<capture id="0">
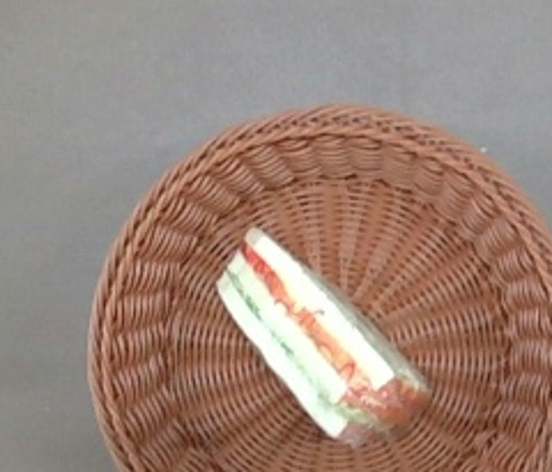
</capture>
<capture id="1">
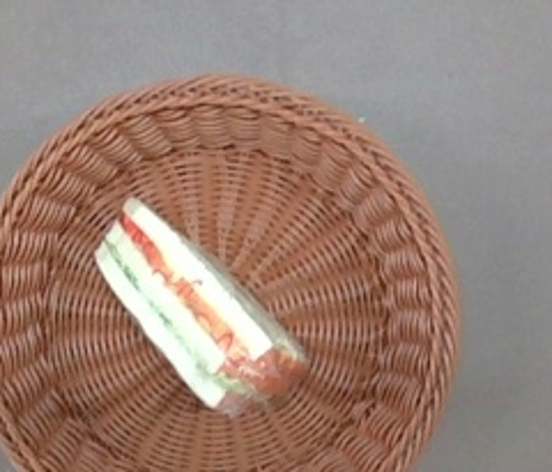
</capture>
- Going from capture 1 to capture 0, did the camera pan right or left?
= left
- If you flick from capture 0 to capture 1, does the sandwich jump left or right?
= left
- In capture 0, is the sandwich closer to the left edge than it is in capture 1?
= no
